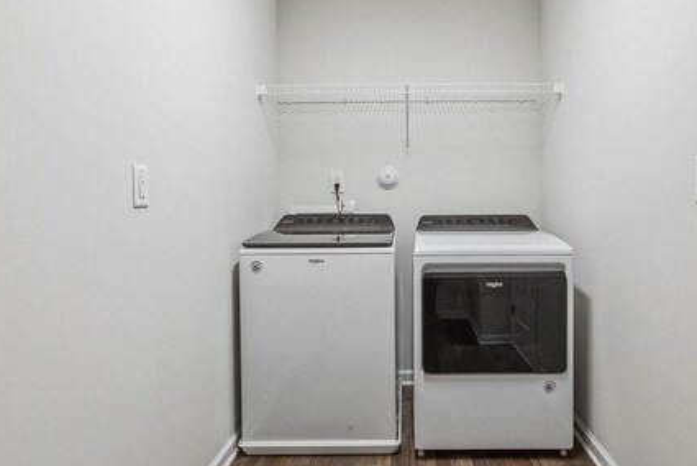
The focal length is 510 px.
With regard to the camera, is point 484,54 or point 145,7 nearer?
point 145,7

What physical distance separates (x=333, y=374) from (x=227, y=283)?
0.56 metres

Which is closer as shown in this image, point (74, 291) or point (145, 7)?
point (74, 291)

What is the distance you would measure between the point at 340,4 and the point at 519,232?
1.56 meters

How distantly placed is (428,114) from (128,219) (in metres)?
1.85

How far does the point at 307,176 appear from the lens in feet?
9.31

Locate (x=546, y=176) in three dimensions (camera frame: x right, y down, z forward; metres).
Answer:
(1.04, -0.30, 2.64)

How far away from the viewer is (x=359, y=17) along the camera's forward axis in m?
2.74

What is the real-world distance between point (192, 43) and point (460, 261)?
1252 millimetres

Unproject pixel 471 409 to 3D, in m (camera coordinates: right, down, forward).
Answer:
(0.48, 0.68, 2.06)

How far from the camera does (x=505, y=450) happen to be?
6.89ft

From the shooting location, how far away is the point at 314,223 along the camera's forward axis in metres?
2.60

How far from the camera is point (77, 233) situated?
1121mm

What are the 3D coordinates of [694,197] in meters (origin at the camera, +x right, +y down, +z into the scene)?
(0.88, -0.09, 1.26)

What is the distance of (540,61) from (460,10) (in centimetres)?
52

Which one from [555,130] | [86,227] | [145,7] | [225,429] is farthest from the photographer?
[555,130]

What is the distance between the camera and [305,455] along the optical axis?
2.17m

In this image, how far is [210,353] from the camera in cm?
191

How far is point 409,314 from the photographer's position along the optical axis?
2897mm

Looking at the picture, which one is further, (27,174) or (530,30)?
(530,30)

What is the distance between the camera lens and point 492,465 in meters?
2.03

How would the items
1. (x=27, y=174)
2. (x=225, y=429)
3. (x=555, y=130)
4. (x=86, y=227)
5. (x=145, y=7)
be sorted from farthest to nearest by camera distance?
1. (x=555, y=130)
2. (x=225, y=429)
3. (x=145, y=7)
4. (x=86, y=227)
5. (x=27, y=174)

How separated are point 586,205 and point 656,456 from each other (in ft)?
3.09
